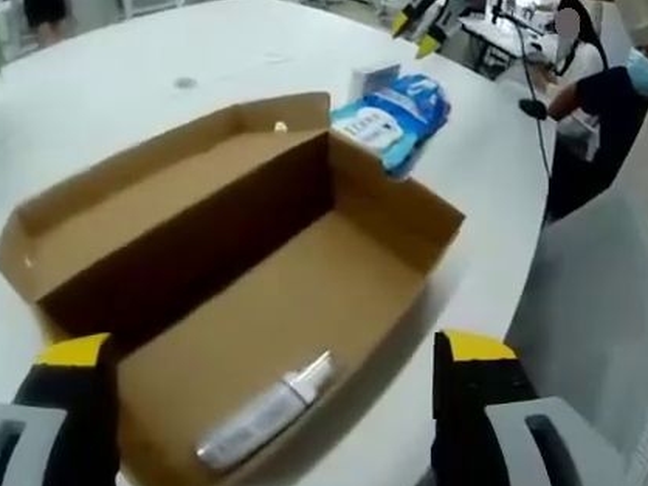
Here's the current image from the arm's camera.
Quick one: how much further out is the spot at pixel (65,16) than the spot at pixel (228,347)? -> ~124.6 cm.
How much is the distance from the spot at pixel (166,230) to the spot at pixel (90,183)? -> ~15.6 cm.
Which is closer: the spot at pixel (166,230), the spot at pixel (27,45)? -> The spot at pixel (166,230).
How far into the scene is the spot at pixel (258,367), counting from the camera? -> ~24.2 cm.
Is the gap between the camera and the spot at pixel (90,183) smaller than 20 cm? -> No.
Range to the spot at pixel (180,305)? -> ~25.5 cm.
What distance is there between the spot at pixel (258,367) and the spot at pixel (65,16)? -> ~295.0 cm.
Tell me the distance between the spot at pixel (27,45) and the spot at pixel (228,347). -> ~320.8 cm.
